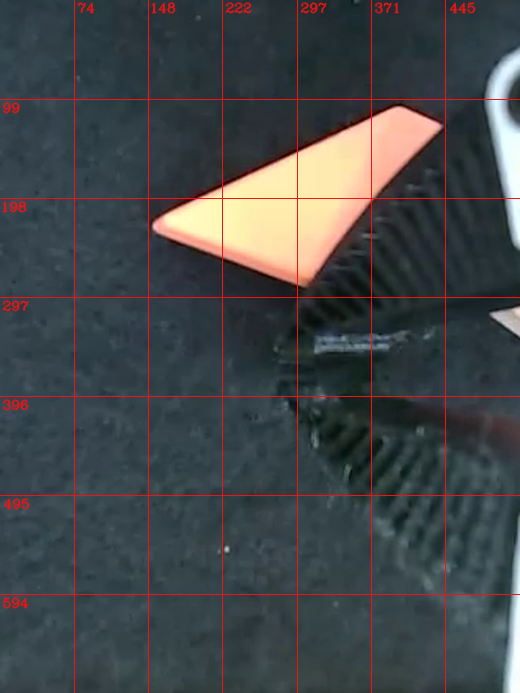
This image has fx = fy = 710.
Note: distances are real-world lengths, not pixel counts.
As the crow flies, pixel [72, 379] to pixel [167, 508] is 0.027 m.
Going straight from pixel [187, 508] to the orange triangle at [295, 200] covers 0.055 m.
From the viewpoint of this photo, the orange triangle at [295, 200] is 0.115 m away.
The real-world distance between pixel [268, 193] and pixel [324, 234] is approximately 0.011 m.
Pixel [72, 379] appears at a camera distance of 0.115 m.
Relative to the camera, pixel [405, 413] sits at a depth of 0.105 m.
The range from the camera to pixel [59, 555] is 0.116 m.
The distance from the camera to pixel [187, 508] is 0.121 m.
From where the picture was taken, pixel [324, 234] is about 0.116 m away.
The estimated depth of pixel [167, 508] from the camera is 0.120 m.
